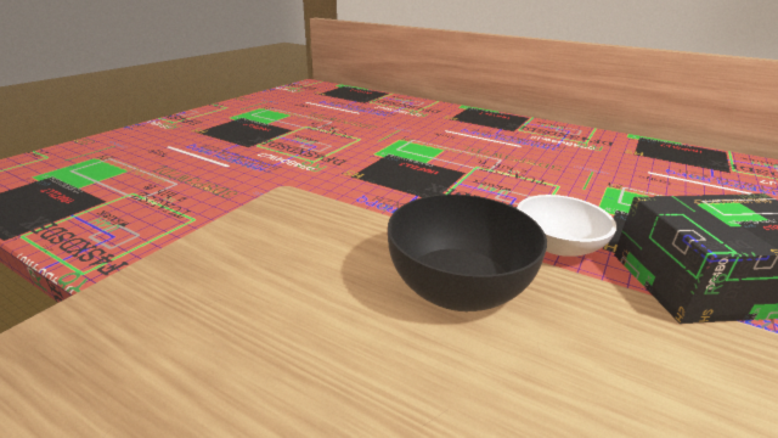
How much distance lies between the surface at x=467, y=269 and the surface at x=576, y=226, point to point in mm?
124
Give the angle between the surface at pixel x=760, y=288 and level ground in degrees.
90
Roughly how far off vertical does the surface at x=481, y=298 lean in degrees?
17
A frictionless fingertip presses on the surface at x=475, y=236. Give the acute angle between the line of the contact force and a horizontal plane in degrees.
33
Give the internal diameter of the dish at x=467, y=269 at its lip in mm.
111
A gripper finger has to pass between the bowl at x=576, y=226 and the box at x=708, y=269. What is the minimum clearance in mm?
6
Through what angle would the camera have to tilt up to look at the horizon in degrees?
30
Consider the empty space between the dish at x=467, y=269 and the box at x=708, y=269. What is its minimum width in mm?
85
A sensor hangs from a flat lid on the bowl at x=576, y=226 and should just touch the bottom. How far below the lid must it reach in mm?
27
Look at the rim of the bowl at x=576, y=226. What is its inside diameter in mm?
74
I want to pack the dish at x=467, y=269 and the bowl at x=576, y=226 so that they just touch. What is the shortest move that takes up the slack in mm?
12
